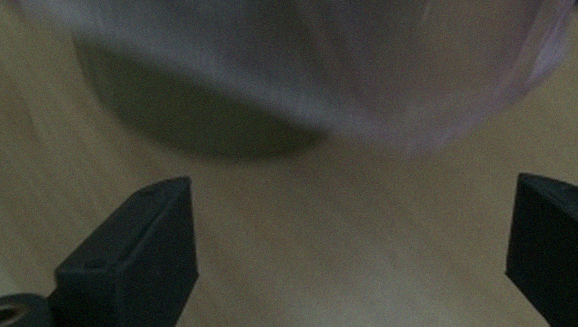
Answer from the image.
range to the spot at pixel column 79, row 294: 0.066 meters
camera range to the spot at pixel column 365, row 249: 0.233 meters
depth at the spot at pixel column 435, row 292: 0.229 meters
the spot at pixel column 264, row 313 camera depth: 0.203 meters
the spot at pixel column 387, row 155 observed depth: 0.273 meters
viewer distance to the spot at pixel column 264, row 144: 0.237 meters
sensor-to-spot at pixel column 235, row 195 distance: 0.233 meters
